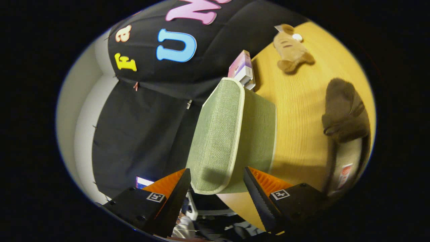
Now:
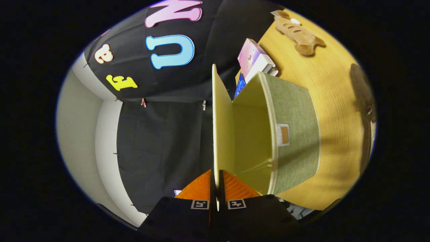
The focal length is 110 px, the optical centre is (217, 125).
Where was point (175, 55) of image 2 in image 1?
[177, 52]
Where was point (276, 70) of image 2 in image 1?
[253, 84]
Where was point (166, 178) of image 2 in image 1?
[133, 163]
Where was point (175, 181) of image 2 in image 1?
[140, 168]
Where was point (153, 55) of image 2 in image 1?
[159, 47]
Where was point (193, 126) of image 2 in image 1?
[172, 121]
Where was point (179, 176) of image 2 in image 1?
[146, 165]
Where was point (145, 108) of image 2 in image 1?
[136, 92]
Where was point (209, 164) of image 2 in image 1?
[177, 160]
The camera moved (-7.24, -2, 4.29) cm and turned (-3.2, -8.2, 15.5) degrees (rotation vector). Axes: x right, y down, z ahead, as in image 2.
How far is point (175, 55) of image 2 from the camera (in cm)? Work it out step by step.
Same point in image 1: (177, 52)
Lens distortion: too large to triangulate
Depth by eye ≈ 52.8 cm
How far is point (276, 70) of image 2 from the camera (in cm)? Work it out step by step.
Same point in image 1: (253, 84)
Lens distortion: too large to triangulate
Depth by eye ≈ 27.7 cm
